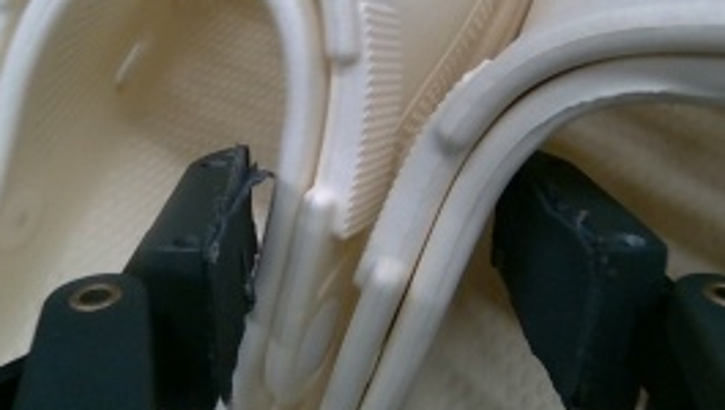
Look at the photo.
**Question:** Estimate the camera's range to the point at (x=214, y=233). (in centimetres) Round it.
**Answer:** That's 8 centimetres.

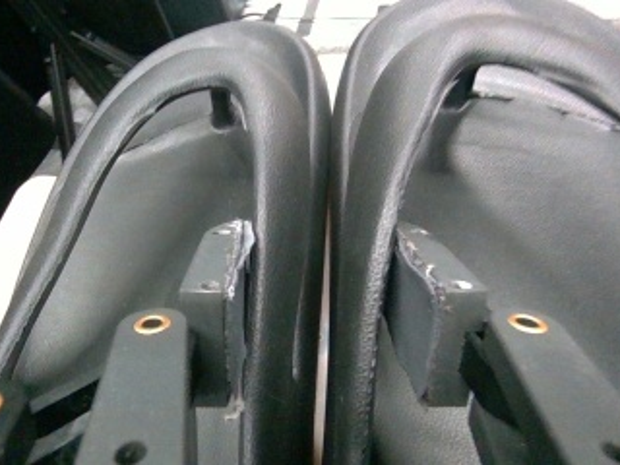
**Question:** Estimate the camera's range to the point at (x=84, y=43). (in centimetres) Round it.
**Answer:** That's 120 centimetres.

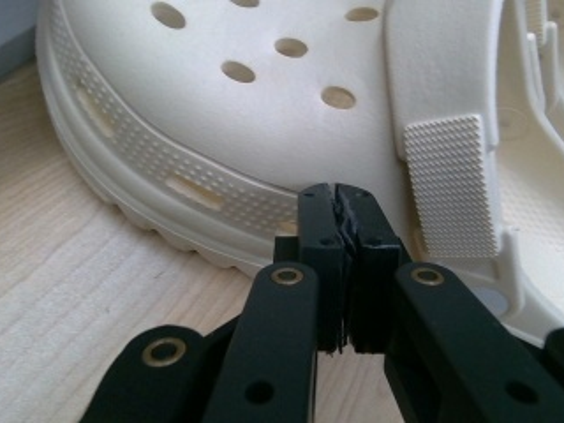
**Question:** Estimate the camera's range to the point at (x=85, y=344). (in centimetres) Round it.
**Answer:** That's 12 centimetres.

